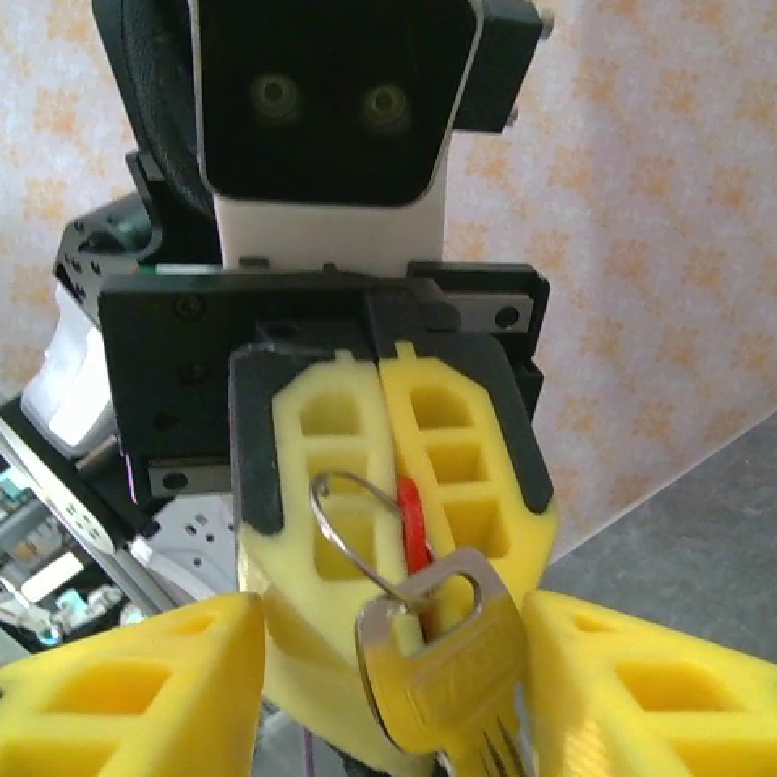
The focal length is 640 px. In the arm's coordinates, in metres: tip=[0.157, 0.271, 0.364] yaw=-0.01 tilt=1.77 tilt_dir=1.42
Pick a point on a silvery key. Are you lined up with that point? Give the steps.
Silvery key: at (457, 688)
Going straight down, the gripper lands at: (392, 621)
Error right in the picture ≈ 0.006 m
Error up in the picture ≈ -0.011 m
Picture right, in the arm's axes = (cos(yaw), sin(yaw)) = (cos(-0.01), sin(-0.01)) = (1.000, -0.010)
Picture up, in the arm's axes = (-sin(yaw), cos(yaw)) = (0.010, 1.000)
Move = error right · picture right + error up · picture up = 0.006 · (1.000, -0.010) + (-0.011) · (0.010, 1.000) = (0.006, -0.011) m
New position = tip + move = (0.157, 0.271) + (0.006, -0.011) = (0.163, 0.260) m
Length of the move = √(0.006² + (-0.011)²) = 0.013 m
Lined up (within 0.02 m)? 0.013 < 0.02, so yes
